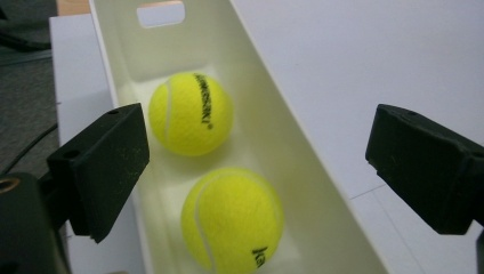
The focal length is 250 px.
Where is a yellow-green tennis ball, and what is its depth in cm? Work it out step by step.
Location: (232, 217)
Endpoints: (182, 220), (282, 220)
Span in pixels = 282 - 182 = 100 px
Actual span ≈ 6.2 cm
Distance = focal length · actual span / span in pixels = 250 · 6.2 / 100 = 15.5 cm
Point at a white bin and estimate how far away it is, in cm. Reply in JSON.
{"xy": [202, 45], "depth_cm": 25.0}
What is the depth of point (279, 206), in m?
0.158
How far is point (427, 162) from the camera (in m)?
0.069
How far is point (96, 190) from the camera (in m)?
0.065
